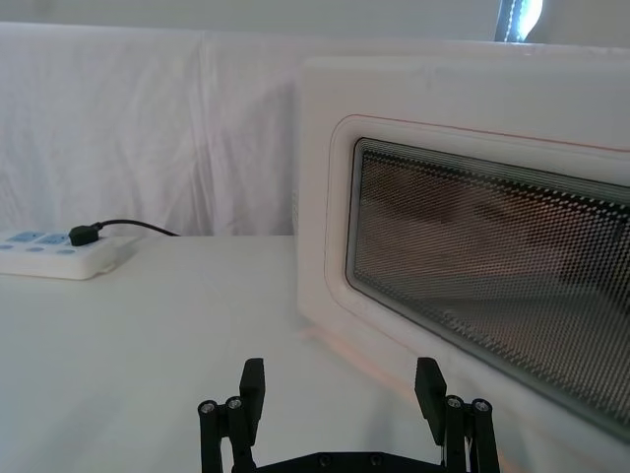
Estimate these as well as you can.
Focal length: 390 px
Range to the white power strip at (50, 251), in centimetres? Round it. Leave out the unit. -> 47
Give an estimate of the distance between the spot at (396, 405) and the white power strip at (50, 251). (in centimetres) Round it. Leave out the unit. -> 43
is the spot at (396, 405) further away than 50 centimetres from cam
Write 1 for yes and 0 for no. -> 0
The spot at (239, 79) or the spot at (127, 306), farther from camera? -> spot at (239, 79)
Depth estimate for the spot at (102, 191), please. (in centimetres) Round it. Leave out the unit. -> 64
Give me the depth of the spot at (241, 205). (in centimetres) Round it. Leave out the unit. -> 67
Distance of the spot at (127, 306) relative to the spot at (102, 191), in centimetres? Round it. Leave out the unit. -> 30
